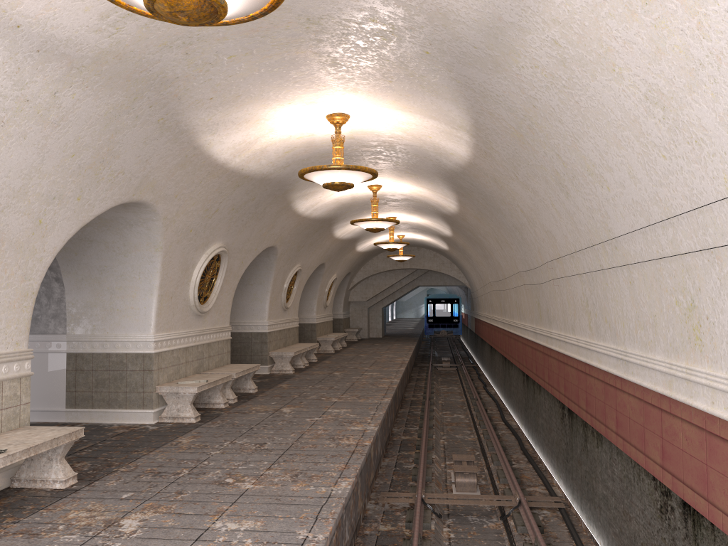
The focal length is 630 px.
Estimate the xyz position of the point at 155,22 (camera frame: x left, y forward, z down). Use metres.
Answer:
(1.61, 4.86, -1.93)

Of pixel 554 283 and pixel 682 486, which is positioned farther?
pixel 554 283

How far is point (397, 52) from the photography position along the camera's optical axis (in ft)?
18.5

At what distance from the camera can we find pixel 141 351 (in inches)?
346

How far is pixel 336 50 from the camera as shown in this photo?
19.2 feet

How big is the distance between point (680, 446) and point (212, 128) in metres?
5.59

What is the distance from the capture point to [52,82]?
485cm

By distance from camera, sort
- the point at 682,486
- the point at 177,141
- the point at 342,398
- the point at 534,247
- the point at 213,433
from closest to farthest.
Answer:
the point at 682,486 < the point at 177,141 < the point at 213,433 < the point at 534,247 < the point at 342,398

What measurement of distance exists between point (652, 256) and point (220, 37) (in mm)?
3897

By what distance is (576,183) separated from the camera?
552 cm

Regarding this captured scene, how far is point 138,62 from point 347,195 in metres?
8.18

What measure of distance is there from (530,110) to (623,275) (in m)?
1.60

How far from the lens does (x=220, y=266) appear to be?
1083 cm

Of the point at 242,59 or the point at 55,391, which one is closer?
the point at 242,59

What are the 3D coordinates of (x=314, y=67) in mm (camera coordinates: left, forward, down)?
(495, 6316, -2055)

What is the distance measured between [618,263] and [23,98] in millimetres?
4928

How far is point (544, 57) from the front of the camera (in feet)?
13.8

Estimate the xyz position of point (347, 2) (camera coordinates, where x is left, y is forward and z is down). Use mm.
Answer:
(128, 4848, -2080)

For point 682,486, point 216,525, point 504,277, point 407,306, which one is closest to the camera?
point 682,486

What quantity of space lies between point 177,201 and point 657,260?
586cm

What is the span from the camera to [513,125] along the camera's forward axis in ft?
19.2

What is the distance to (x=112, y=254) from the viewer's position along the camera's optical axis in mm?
8597
